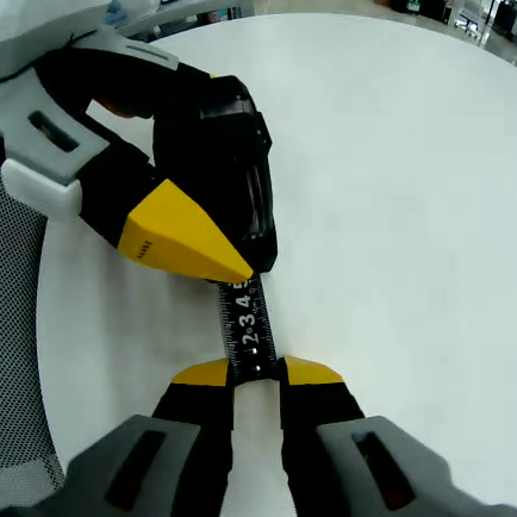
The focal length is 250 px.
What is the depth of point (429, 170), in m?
0.162
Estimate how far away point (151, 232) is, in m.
0.071
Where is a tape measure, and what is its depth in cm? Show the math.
Location: (247, 331)
Opposite edges: (223, 334), (270, 326)
Span in pixels = √((270 - 223)² + (334 - 326)²) = 48 px
Real span ≈ 2.3 cm
Depth = focal length × real span / span in pixels = 250 × 2.3 / 48 = 12.0 cm
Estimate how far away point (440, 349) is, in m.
0.114
